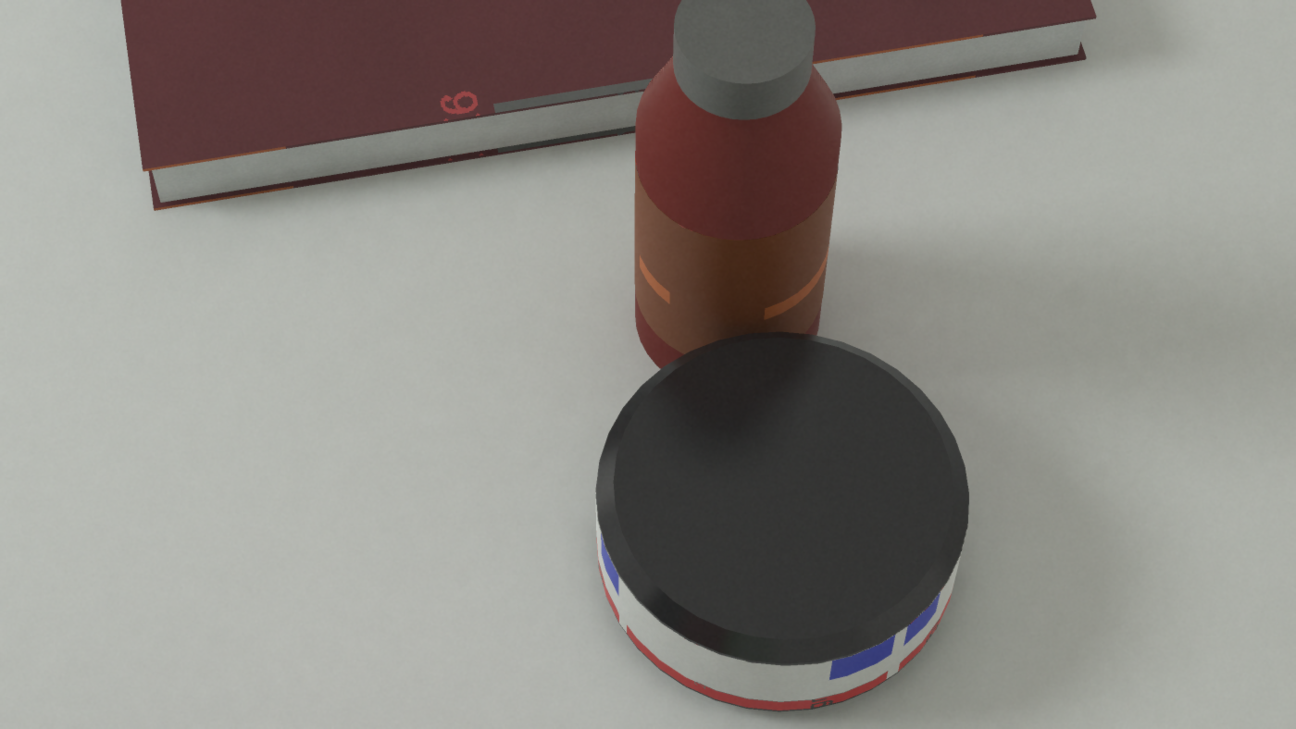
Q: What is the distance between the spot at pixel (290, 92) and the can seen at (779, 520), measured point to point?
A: 178 mm.
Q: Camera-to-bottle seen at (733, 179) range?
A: 580 mm.
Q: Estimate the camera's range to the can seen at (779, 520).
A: 600 mm.
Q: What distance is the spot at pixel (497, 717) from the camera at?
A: 613 mm.
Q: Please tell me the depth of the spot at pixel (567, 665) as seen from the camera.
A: 620 mm.
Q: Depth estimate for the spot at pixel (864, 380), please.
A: 618 mm.
